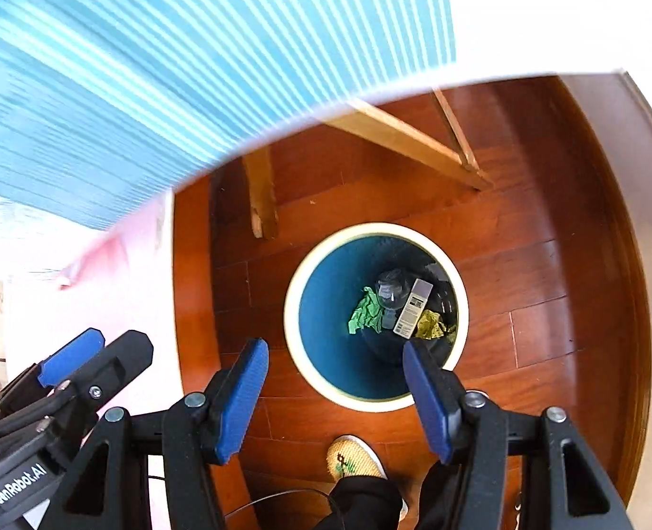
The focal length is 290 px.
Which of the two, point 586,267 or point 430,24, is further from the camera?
point 586,267

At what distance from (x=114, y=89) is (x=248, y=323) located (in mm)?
704

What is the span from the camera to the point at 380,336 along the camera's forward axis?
22.83 inches

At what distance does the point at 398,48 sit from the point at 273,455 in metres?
0.83

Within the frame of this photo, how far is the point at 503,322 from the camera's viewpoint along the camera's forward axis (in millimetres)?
505

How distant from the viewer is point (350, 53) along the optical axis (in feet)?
0.24

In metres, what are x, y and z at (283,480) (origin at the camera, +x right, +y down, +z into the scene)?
(-0.119, 0.584, 0.630)

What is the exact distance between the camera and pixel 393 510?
0.40m

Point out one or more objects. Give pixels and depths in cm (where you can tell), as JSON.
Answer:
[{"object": "teal striped cloth", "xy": [178, 60], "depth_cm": 6.5}, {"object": "crumpled green paper", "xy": [362, 312], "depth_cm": 58.0}, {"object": "clear plastic cup", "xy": [392, 288]}, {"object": "small grey carton", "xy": [414, 307], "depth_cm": 53.8}, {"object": "yellow scrap", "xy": [430, 323], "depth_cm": 52.6}]

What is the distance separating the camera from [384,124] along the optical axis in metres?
0.32

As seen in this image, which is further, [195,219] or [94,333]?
[195,219]

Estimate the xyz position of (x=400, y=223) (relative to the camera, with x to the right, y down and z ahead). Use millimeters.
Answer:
(159, -90, 610)

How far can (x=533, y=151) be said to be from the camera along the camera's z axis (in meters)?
0.50

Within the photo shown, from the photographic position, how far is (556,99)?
466 millimetres

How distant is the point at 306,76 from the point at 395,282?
1.666 ft

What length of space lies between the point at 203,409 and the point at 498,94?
0.81 meters

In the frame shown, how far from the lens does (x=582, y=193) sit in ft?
1.46

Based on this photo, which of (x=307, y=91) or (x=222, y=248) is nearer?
(x=307, y=91)
